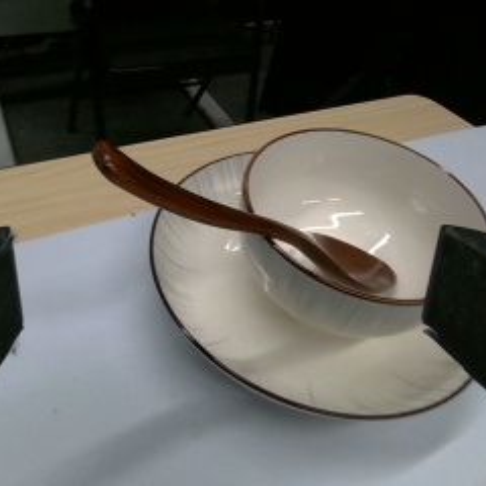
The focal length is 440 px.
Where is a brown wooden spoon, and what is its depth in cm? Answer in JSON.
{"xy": [371, 278], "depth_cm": 21.7}
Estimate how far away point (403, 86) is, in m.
1.244
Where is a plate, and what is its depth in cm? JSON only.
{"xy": [383, 377], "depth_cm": 21.5}
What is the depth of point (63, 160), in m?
0.355
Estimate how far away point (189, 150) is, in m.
0.379
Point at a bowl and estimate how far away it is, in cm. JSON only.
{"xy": [341, 183], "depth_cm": 24.6}
